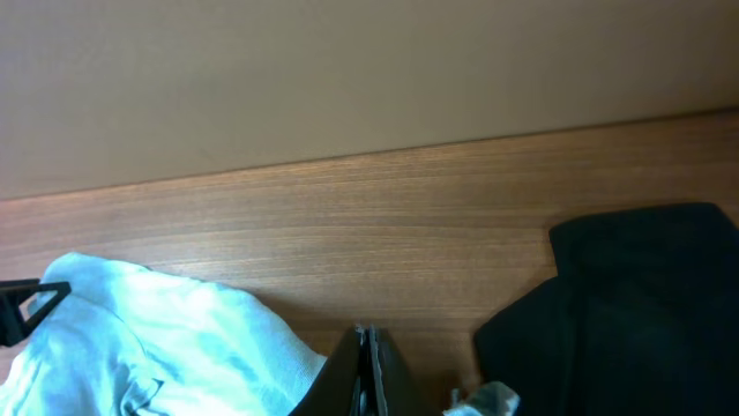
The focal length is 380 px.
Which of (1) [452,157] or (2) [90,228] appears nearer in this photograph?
(1) [452,157]

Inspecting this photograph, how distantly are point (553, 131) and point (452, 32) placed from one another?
0.742 feet

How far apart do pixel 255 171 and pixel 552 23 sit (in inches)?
16.08

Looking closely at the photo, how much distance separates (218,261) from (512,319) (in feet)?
1.21

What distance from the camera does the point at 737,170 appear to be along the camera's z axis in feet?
1.37

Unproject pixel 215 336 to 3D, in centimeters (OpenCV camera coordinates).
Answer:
(-17.9, 15.4, 44.3)

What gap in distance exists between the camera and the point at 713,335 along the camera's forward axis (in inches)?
14.05

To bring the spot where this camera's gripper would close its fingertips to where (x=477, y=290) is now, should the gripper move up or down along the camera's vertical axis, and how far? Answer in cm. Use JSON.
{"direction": "down", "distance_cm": 5.9}

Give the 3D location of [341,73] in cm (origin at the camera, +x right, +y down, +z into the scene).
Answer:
(-2.5, -13.6, 38.1)

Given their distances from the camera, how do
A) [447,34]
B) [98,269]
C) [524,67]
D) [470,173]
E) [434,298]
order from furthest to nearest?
[98,269]
[470,173]
[434,298]
[524,67]
[447,34]

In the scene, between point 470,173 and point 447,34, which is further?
point 470,173

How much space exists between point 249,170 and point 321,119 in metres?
0.16

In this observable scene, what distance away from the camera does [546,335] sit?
1.247 feet

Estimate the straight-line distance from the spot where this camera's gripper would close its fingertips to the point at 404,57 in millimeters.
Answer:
325

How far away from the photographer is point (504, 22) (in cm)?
32.7

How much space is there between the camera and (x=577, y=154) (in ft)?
1.52

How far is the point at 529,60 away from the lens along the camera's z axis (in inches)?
14.49

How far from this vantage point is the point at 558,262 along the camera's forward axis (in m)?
0.41

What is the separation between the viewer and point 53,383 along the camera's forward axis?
459mm

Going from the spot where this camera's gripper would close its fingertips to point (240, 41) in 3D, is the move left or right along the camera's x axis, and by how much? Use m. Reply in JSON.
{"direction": "left", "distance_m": 0.115}

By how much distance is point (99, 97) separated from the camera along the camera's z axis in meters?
0.41

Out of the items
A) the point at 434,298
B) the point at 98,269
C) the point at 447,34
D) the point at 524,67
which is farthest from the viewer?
the point at 98,269

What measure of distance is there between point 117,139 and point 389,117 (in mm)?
351

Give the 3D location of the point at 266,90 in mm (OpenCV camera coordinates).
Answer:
(-108, -125, 403)

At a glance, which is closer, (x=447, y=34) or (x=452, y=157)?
(x=447, y=34)

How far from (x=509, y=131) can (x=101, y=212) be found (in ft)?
2.00

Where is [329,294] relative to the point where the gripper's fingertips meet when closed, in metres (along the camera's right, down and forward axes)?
(-0.043, 0.070, 0.354)
